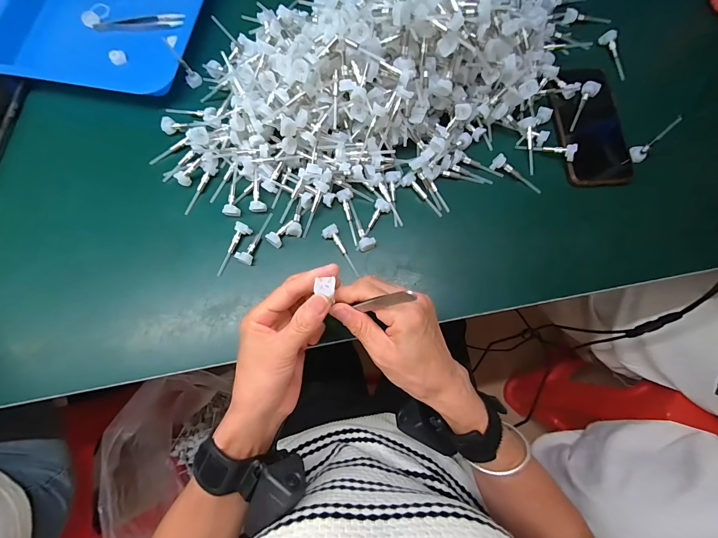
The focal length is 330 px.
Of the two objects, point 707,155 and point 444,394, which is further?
point 707,155

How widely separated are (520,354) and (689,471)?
0.493 m

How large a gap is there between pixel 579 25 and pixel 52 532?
40.45 inches

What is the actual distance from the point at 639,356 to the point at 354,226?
0.604 metres

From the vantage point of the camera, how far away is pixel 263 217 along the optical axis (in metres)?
0.386

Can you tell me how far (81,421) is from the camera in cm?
64.3

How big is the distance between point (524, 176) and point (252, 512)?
1.459 feet

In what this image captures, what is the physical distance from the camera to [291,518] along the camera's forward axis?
253 mm

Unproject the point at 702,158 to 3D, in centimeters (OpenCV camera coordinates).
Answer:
(43.2, -14.0, 41.2)

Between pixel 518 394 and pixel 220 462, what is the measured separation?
972 millimetres

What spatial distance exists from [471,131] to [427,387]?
1.010ft

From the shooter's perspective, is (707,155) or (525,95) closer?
(525,95)

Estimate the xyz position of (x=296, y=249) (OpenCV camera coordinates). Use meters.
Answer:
(-0.073, -0.023, 0.381)

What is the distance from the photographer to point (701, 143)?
0.419 metres

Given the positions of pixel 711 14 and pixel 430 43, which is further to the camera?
pixel 711 14

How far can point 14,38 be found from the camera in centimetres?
43.6

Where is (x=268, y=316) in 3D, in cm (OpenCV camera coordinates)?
(-7.5, 3.9, 27.2)

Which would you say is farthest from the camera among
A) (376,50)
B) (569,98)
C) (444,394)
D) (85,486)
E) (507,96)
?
(85,486)

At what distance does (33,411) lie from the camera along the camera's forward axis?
22.43 inches

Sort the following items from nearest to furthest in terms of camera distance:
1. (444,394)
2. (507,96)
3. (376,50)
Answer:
(444,394), (376,50), (507,96)

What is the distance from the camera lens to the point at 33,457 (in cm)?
48.7

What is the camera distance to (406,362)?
256 millimetres

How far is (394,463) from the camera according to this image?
0.366 meters
